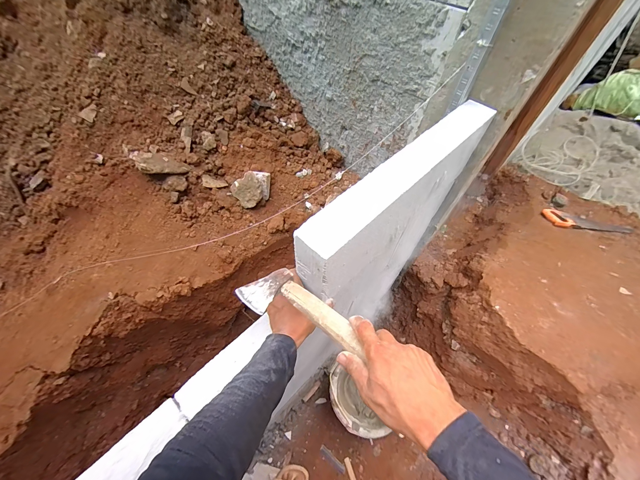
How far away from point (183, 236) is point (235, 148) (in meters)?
0.354

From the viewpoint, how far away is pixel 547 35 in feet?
1.752

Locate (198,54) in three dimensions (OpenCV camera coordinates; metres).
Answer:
(-0.440, -0.675, 0.991)

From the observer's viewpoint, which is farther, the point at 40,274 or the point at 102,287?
the point at 40,274

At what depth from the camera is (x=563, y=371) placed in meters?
0.899

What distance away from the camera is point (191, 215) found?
0.888 m

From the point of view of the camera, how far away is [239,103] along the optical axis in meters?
0.990

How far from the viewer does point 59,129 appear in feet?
2.943

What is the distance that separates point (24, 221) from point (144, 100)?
0.567 m

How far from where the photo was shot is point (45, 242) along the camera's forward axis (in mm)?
876

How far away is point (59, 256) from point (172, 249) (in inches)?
15.00

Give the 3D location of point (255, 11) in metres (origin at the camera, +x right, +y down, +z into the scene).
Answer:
(-0.243, -0.859, 1.023)

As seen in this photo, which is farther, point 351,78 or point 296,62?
point 296,62

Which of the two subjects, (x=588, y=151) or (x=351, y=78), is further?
(x=588, y=151)

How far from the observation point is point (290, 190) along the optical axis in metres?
1.037

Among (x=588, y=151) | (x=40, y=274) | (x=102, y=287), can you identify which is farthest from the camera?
(x=588, y=151)

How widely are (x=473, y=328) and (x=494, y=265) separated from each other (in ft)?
0.883

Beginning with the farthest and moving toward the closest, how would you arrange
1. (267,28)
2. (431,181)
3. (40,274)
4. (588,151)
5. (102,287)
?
(588,151) → (267,28) → (40,274) → (102,287) → (431,181)

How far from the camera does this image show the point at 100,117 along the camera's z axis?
2.894ft

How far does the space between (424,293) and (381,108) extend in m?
0.814

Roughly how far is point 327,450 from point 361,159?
1201 mm

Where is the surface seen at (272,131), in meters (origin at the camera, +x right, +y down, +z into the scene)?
(-0.184, -0.425, 1.066)

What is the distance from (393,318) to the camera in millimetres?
1413
